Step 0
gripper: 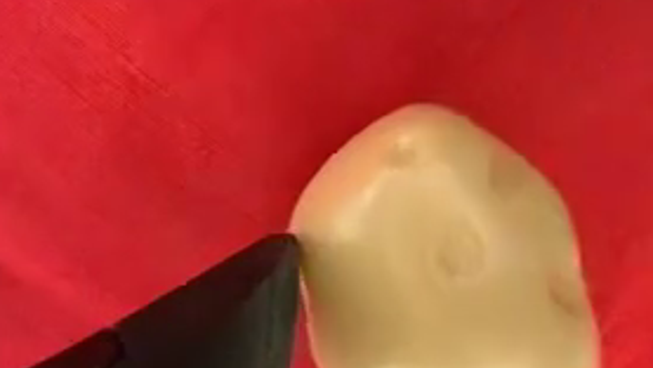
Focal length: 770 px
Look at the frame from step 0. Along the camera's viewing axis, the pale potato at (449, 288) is 104 millimeters out.
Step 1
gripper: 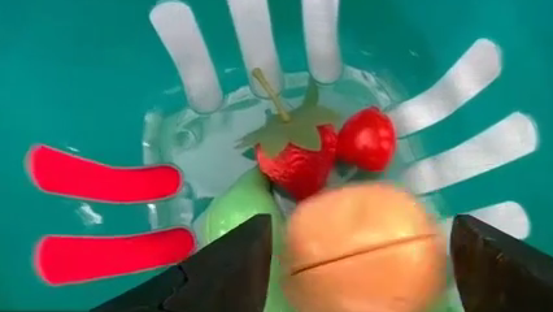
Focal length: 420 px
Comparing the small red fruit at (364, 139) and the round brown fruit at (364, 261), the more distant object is the small red fruit.
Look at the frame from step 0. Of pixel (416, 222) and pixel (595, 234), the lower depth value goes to pixel (416, 222).
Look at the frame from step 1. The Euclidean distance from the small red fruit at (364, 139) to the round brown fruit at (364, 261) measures 66 millimeters.
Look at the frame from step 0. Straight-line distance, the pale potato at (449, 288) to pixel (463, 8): 49 millimeters.
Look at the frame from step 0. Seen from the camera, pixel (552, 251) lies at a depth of 107 millimeters.
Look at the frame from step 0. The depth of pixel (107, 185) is 128 millimeters.
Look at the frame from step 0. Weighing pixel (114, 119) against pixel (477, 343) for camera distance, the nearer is pixel (477, 343).
